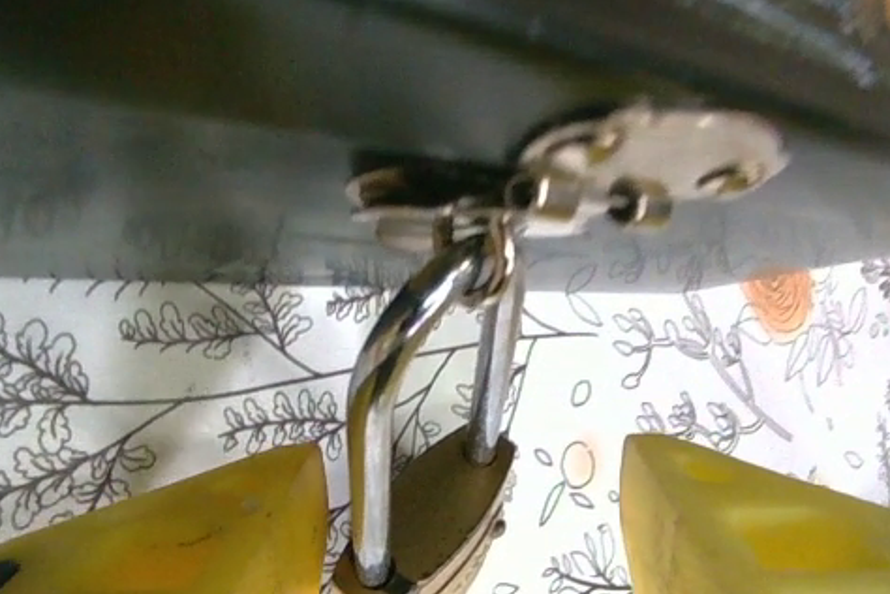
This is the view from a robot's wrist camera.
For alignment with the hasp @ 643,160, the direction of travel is right.
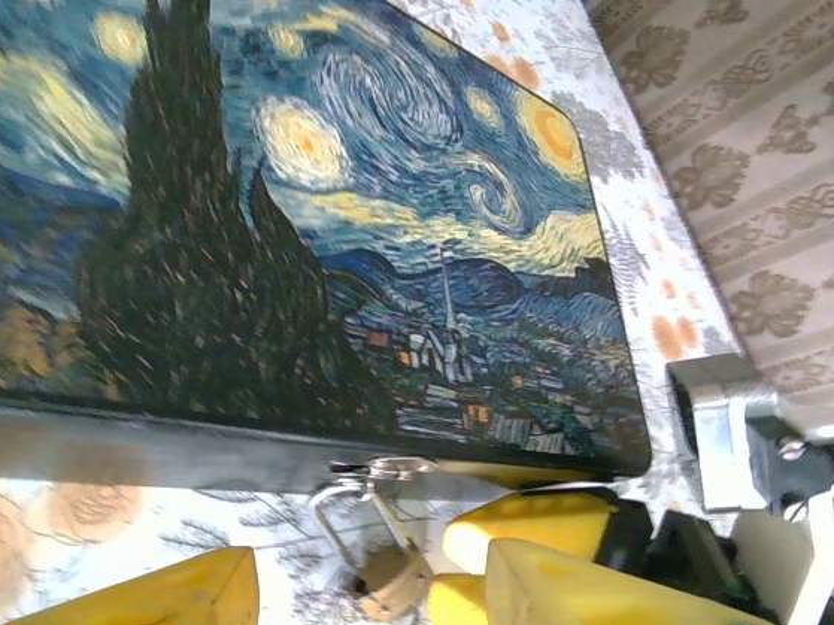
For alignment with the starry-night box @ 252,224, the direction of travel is left.
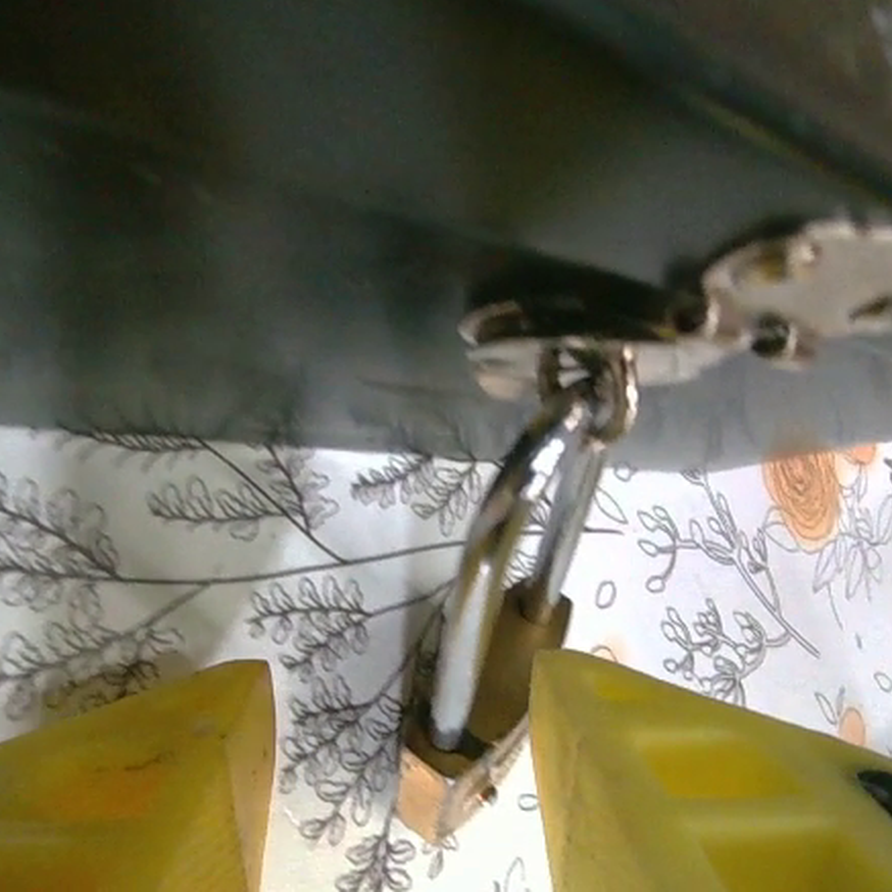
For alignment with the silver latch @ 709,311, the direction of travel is right.
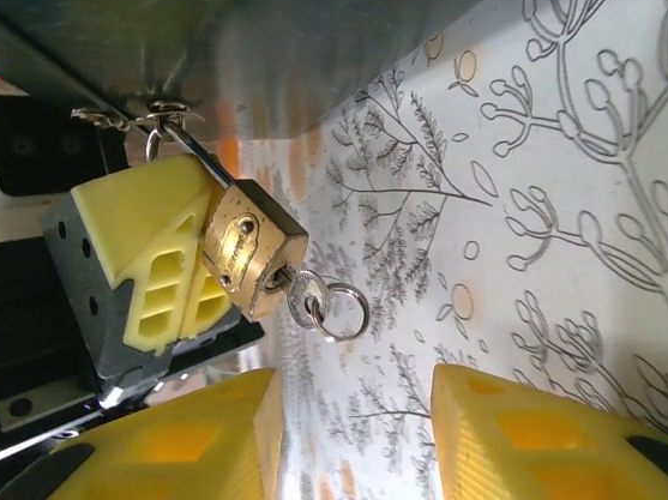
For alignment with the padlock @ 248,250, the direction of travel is left.
